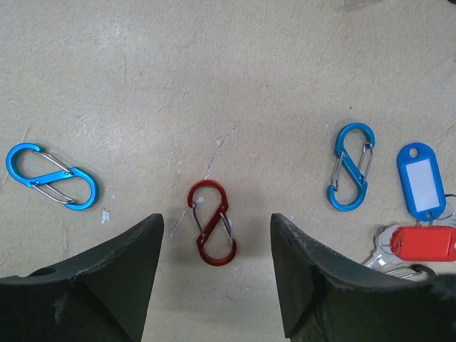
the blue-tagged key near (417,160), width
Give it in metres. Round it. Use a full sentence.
The estimated width of the blue-tagged key near (417,160) is 0.02 metres.

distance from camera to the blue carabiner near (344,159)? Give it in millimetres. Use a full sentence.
The blue carabiner near (344,159) is at a depth of 160 millimetres.

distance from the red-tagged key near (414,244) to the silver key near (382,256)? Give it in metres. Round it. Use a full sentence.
The red-tagged key near (414,244) and the silver key near (382,256) are 0.02 metres apart.

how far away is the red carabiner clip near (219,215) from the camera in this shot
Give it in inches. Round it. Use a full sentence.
The range from the camera to the red carabiner clip near (219,215) is 6 inches.

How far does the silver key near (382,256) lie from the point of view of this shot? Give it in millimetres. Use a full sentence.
From where the picture was taken, the silver key near (382,256) is about 171 millimetres away.

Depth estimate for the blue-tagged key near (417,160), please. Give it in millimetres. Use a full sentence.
From the lens, the blue-tagged key near (417,160) is about 164 millimetres away.

